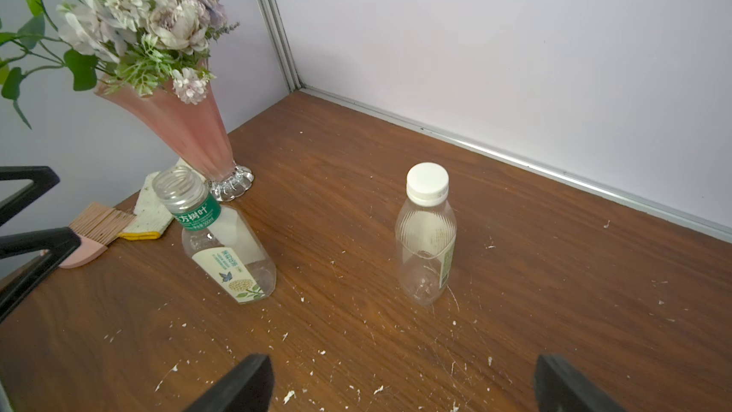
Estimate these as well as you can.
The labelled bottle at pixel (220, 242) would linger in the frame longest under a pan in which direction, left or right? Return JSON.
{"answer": "left"}
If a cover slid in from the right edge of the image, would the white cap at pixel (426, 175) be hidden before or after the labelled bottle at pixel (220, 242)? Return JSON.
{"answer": "before"}
